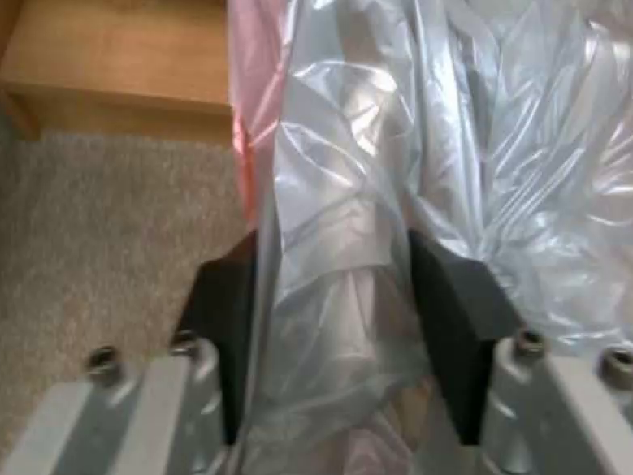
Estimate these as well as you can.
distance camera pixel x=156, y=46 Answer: 37.3 centimetres
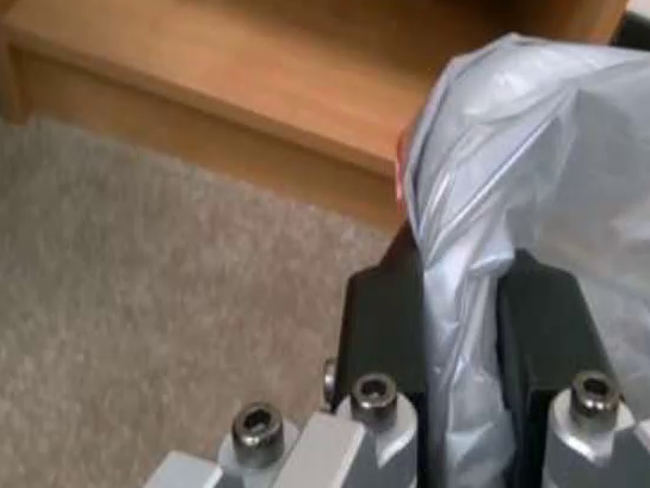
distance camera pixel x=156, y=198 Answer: 45.8 centimetres
